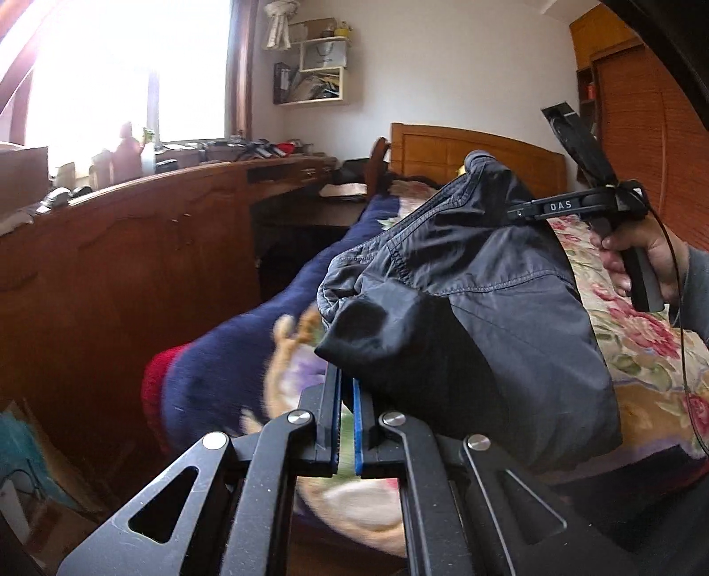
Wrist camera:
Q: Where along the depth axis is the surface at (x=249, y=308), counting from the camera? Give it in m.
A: Approximately 1.134 meters.
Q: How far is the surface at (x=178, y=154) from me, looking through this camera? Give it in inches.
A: 37.0 inches, roughly.
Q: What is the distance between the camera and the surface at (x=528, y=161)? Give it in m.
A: About 1.551 meters.
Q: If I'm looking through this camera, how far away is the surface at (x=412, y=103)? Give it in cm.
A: Somewhere near 165.2 centimeters.
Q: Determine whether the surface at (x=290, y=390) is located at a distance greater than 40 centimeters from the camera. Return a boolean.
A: False
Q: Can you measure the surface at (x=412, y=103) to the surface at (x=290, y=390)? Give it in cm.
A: It comes to 216.3 centimeters.
